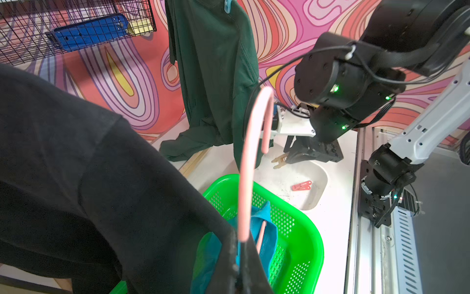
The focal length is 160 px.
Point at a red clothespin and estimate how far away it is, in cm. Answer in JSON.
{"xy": [301, 185], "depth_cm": 48.8}
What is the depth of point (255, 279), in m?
0.060
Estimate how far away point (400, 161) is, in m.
0.374
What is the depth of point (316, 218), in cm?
43.4
